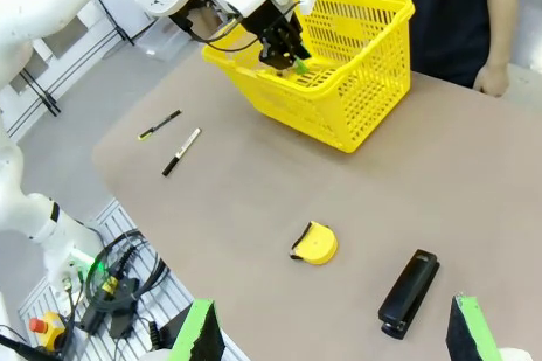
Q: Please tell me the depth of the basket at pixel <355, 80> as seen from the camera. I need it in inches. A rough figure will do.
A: It's roughly 25 in from the lens.
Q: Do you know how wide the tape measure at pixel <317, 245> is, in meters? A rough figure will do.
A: Maybe 0.06 m.
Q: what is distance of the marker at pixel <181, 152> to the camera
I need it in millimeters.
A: The camera is 908 mm from the marker at pixel <181, 152>.
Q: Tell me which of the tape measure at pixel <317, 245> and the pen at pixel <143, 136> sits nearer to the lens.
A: The tape measure is closest.
